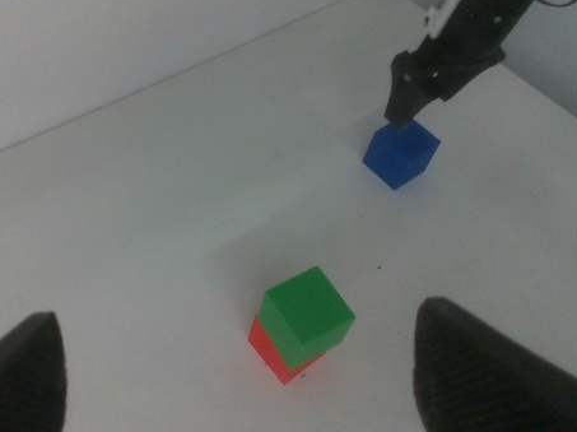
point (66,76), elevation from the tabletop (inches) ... 3.4
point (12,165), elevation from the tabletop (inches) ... 0.0
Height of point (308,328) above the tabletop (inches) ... 4.1
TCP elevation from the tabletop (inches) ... 14.7
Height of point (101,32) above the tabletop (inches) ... 4.9
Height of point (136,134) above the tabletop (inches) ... 0.0
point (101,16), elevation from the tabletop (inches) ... 5.6
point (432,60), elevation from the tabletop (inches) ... 6.4
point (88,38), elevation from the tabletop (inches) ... 4.8
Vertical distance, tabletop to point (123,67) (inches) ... 2.8
